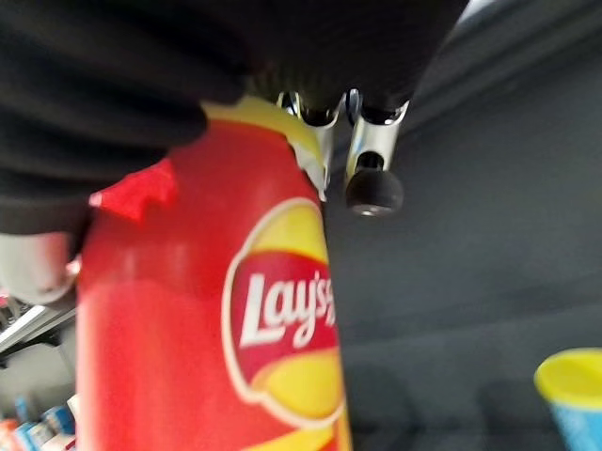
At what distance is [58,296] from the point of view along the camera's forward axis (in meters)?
0.079

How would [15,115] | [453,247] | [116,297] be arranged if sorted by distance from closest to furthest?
1. [15,115]
2. [116,297]
3. [453,247]

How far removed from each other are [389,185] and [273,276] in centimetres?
6.8

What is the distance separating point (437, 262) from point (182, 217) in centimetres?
44.0

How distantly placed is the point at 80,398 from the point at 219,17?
0.275ft

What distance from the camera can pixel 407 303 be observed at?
0.467m

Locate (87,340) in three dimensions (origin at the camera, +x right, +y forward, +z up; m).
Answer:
(-0.046, 0.069, -0.023)

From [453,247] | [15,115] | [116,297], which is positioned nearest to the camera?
[15,115]

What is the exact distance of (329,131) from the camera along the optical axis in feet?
0.402

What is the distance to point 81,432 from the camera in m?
0.067

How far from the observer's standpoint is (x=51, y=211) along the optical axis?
0.202 ft

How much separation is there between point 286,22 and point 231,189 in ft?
0.109

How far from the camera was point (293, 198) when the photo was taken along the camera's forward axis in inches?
2.99

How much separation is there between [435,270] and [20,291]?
0.461 meters

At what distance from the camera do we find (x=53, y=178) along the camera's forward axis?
2.13 inches

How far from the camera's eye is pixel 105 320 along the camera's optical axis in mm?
66

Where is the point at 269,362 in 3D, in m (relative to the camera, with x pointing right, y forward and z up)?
(-0.004, 0.064, -0.026)

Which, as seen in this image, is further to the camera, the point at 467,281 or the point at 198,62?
the point at 467,281

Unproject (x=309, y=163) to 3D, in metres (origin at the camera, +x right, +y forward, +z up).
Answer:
(0.006, 0.081, 0.021)

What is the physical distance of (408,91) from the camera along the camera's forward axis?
0.083 m

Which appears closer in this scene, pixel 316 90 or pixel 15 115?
pixel 15 115

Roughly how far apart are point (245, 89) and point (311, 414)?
0.073 metres

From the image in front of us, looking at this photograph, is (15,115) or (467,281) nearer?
(15,115)
